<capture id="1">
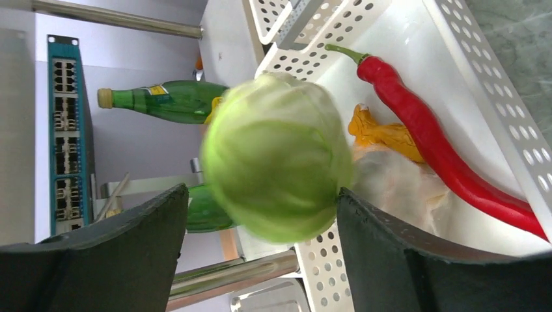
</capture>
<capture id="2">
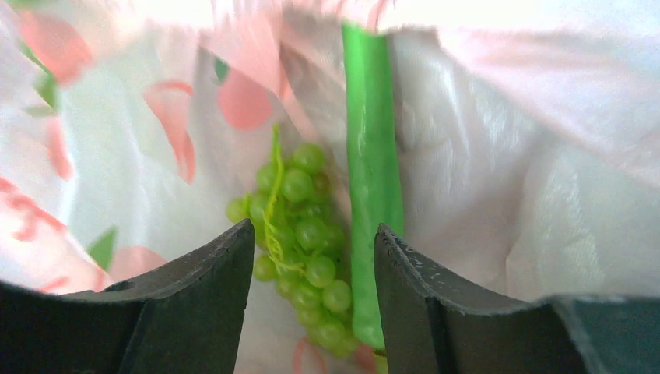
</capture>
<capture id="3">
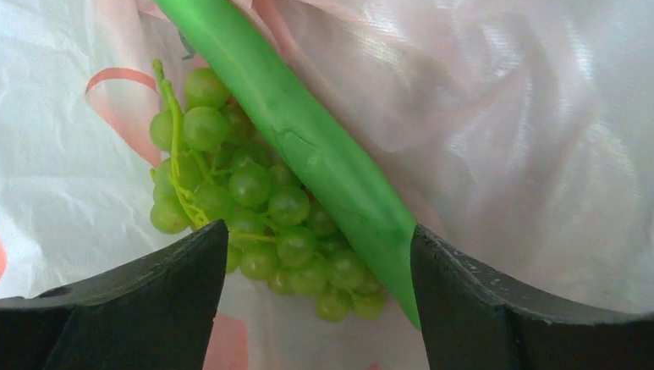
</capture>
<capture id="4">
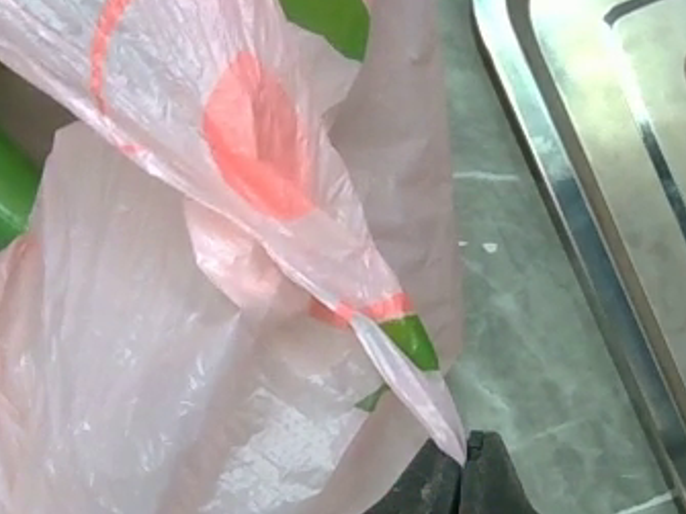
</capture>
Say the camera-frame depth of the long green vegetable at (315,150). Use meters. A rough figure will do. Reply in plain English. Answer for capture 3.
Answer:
Somewhere near 0.15 m.
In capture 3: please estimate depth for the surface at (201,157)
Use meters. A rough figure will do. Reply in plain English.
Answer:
About 0.16 m.
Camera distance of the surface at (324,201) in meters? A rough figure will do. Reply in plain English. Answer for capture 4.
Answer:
That's 0.14 m.
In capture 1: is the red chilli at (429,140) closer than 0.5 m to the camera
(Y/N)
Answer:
Y
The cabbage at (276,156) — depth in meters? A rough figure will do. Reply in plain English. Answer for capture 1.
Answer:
It's 0.13 m away.
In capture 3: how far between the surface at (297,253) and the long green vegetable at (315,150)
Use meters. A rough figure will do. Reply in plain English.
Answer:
Somewhere around 0.05 m.
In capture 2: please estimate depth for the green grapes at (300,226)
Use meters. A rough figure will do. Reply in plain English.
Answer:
The camera is 0.20 m from the green grapes at (300,226).
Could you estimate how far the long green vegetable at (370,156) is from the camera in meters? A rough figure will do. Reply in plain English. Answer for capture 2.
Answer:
About 0.18 m.
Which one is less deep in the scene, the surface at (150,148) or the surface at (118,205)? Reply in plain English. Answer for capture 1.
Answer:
That's the surface at (118,205).
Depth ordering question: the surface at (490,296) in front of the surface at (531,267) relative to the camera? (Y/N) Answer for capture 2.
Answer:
Y
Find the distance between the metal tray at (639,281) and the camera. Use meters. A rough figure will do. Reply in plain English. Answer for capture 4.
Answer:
About 0.29 m.
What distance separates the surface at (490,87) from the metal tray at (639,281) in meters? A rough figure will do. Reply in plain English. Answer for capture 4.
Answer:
Looks like 0.08 m.
